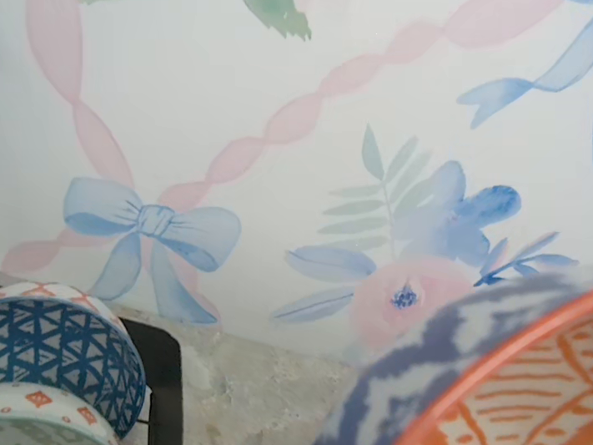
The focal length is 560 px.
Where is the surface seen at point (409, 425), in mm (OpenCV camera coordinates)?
(13, 22, 66)

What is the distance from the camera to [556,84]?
462 millimetres

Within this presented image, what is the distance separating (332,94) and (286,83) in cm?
3.7

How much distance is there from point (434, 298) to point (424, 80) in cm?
21.7

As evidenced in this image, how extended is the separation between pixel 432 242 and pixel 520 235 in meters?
0.088

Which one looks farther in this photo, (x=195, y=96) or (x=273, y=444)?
(x=273, y=444)

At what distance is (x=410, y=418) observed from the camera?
0.066m

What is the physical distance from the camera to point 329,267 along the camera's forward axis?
52.1 cm

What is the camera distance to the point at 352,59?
422 mm

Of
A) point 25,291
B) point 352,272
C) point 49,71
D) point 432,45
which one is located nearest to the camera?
point 25,291

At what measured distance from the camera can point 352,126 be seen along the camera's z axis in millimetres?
450

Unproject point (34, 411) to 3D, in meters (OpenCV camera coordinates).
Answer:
(-0.110, 0.074, 0.230)

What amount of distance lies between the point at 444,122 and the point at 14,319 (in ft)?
1.128

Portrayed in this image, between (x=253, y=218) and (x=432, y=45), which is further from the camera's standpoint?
(x=253, y=218)

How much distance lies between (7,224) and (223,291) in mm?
188

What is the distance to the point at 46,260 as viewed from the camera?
461 mm

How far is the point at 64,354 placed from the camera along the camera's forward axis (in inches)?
11.60

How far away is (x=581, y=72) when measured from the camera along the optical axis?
46.0 centimetres

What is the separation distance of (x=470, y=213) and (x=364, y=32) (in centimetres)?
19.3

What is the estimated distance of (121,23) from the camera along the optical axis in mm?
379

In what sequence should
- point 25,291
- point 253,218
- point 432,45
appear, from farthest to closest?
1. point 253,218
2. point 432,45
3. point 25,291

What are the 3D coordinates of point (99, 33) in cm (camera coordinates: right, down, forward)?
(-13.5, -12.0, 38.0)
